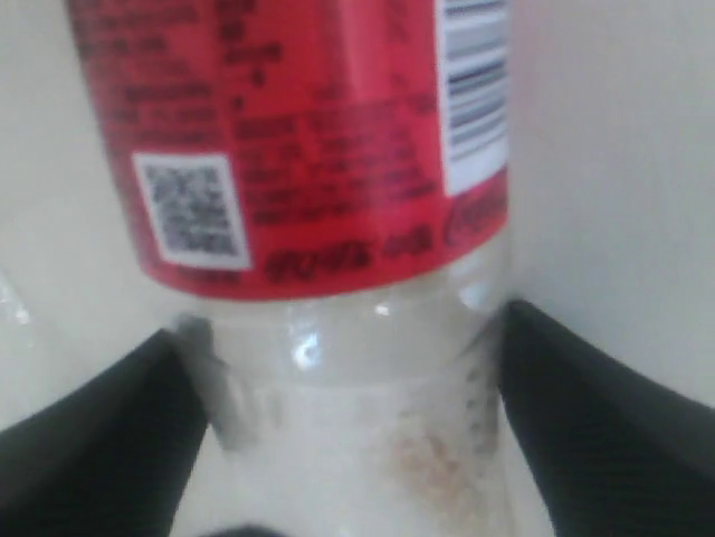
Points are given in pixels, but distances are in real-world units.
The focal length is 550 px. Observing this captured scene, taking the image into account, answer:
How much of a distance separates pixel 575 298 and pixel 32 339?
204 mm

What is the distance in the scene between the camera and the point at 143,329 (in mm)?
187

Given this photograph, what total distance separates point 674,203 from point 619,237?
12 millimetres

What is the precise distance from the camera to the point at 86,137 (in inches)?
6.46

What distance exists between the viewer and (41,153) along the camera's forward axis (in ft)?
0.58

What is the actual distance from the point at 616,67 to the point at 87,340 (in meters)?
0.19

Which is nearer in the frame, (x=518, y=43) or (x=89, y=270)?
(x=518, y=43)

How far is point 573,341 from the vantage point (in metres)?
0.10

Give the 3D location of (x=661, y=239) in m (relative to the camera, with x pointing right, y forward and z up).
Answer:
(0.060, 0.109, 0.001)

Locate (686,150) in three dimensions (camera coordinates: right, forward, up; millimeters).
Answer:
(61, 102, 17)

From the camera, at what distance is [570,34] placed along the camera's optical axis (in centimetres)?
10.3

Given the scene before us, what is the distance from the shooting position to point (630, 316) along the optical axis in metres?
0.12

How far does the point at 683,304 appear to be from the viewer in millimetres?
112

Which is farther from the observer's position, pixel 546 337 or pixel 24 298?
pixel 24 298

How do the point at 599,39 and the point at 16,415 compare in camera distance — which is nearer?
the point at 599,39

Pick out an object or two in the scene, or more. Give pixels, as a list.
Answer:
- bottle (335,168)

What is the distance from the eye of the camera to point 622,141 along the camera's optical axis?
0.11m
